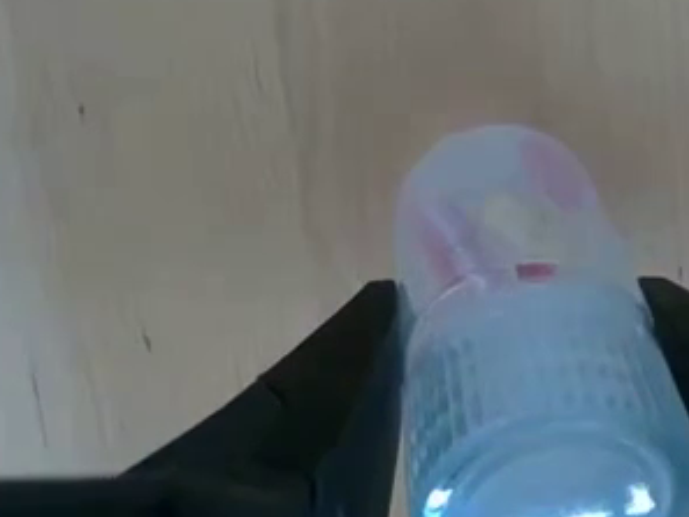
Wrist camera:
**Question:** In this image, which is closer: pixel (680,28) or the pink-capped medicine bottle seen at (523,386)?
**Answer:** pink-capped medicine bottle seen at (523,386)

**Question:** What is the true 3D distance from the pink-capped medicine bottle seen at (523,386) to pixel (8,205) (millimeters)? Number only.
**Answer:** 111

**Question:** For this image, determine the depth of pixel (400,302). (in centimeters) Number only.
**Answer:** 9.8

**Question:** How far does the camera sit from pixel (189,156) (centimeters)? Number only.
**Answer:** 14.3

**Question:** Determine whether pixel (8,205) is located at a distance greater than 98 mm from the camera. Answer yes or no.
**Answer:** yes

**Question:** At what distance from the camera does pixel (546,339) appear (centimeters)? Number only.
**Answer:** 8.1

